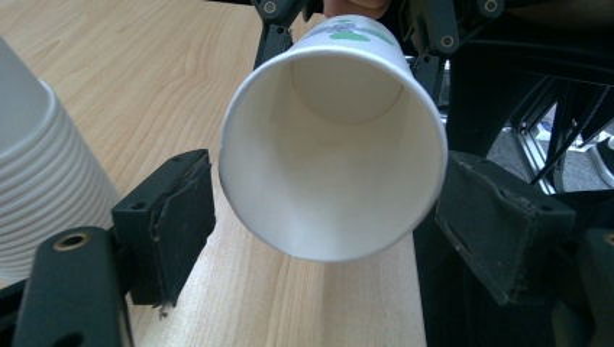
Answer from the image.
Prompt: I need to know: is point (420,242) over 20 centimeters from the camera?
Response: yes

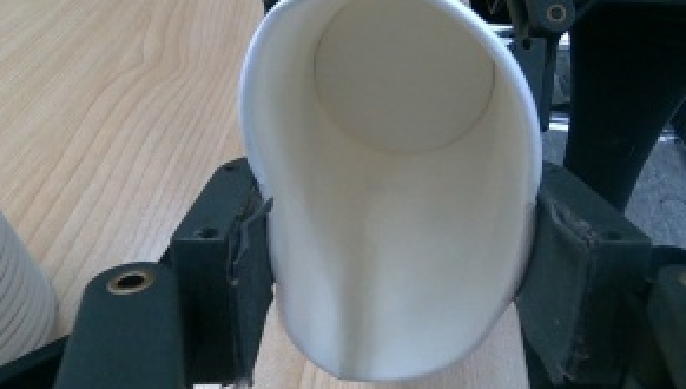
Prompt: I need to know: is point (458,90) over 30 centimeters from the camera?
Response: no

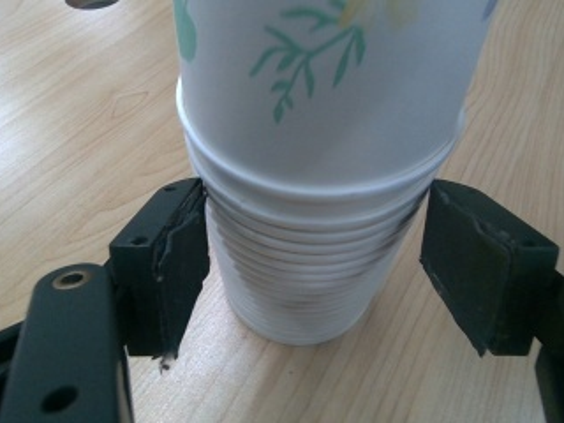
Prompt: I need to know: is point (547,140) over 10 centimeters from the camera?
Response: yes

